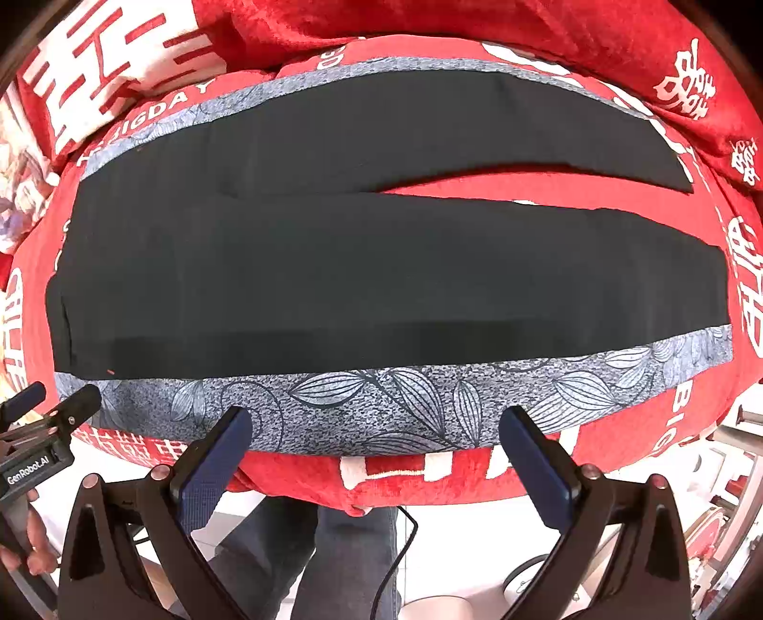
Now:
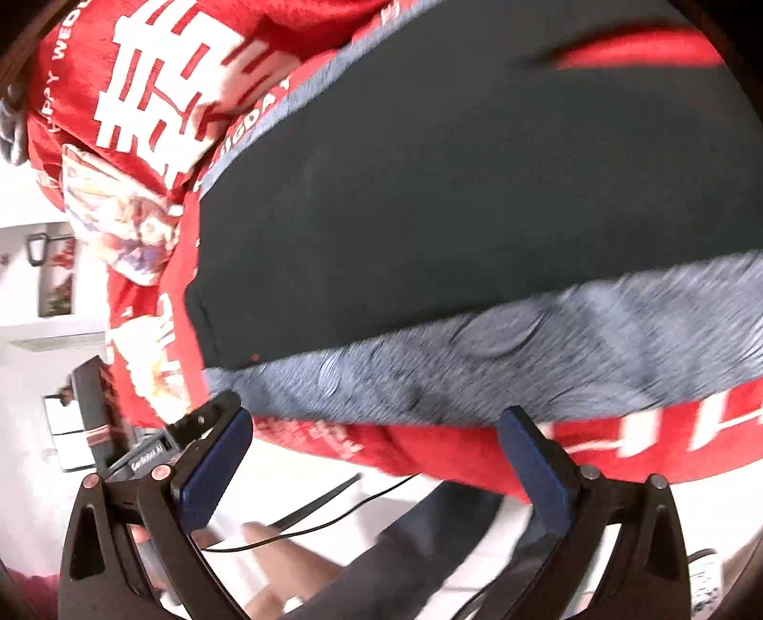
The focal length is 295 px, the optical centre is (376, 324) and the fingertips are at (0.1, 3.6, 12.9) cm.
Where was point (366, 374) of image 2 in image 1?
[216, 405]
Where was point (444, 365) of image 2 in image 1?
[284, 406]
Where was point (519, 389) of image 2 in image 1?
[343, 430]
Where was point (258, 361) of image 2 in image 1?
[113, 377]
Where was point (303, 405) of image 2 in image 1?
[154, 424]
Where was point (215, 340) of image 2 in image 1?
[71, 344]
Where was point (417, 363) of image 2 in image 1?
[262, 402]
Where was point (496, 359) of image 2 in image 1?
[325, 408]
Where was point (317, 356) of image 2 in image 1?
[172, 383]
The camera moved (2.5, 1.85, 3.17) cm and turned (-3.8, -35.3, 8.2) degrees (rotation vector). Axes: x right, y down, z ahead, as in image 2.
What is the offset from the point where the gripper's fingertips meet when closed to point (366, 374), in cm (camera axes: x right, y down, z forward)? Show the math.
In image 1: (216, 405)
Lens distortion: too large to triangulate
Depth by eye ≈ 15.5 cm
Right of the camera = (x - centre x) · depth / focal length = (366 - 376) · 15.5 / 295 = -0.5 cm
Down from the camera = (y - centre y) · depth / focal length = (374 - 324) · 15.5 / 295 = 2.6 cm
From the fingertips = (right, down, depth) - fingertips = (-0.5, 2.6, 15.5) - (0.1, 3.6, 12.9) = (-0.6, -1.0, 2.6) cm
Between the fingers? no
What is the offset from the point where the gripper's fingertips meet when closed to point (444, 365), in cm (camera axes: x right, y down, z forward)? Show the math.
In image 1: (284, 406)
Lens distortion: too large to triangulate
Depth by eye ≈ 13.4 cm
Right of the camera = (x - centre x) · depth / focal length = (444 - 376) · 13.4 / 295 = 3.1 cm
Down from the camera = (y - centre y) · depth / focal length = (365 - 324) · 13.4 / 295 = 1.9 cm
From the fingertips = (right, down, depth) - fingertips = (3.1, 1.9, 13.4) - (0.1, 3.6, 12.9) = (3.0, -1.7, 0.5) cm
Between the fingers? maybe
